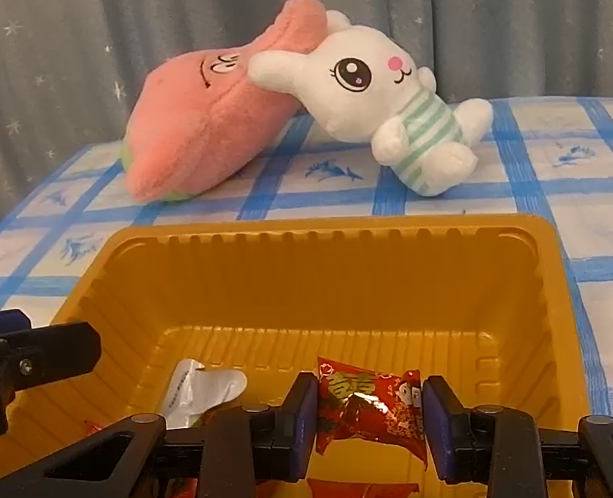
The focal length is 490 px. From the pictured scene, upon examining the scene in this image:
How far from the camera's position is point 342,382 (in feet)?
0.438

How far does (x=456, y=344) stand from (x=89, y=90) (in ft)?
2.205

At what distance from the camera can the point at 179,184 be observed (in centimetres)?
42.0

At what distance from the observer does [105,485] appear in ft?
0.213

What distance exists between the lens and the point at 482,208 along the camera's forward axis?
1.245 feet

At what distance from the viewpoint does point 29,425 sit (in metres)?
0.222

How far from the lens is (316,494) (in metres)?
0.209

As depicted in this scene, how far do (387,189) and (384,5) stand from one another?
258 mm

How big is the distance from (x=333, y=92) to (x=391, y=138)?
5.6 centimetres

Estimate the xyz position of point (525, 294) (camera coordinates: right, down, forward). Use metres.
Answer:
(0.107, 0.022, 0.230)

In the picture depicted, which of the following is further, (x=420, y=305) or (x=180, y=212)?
(x=180, y=212)

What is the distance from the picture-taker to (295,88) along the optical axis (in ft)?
1.218

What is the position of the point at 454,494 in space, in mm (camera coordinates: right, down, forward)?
(65, 113, 205)

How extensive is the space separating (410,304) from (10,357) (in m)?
0.208

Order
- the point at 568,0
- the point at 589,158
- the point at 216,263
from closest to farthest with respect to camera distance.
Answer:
the point at 216,263 → the point at 589,158 → the point at 568,0

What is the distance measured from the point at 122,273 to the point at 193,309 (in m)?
0.053

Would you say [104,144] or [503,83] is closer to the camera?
[503,83]

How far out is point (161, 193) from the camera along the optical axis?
0.406 m

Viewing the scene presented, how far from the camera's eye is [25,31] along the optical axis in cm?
65.4

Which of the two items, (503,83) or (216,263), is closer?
(216,263)

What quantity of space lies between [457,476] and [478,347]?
0.613ft

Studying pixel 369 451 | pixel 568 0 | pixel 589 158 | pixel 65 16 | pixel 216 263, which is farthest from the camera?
pixel 65 16

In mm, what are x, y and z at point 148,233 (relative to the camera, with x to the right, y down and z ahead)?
(-102, -10, 311)
